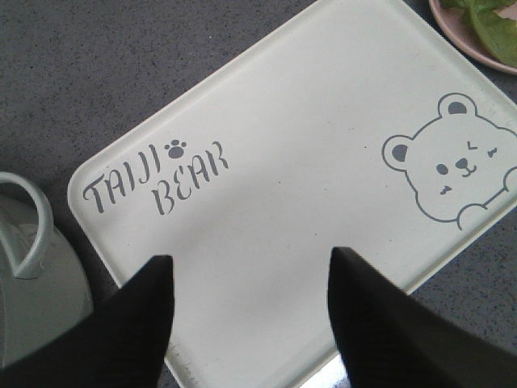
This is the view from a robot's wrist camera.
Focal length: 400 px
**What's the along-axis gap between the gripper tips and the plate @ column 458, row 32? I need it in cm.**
The plate @ column 458, row 32 is 31.0 cm ahead.

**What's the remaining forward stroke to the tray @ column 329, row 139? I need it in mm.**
262 mm or so.

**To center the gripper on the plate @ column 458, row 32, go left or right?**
Right, I think.

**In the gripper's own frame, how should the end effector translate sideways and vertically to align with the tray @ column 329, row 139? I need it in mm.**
Go 80 mm to the right and 34 mm down.

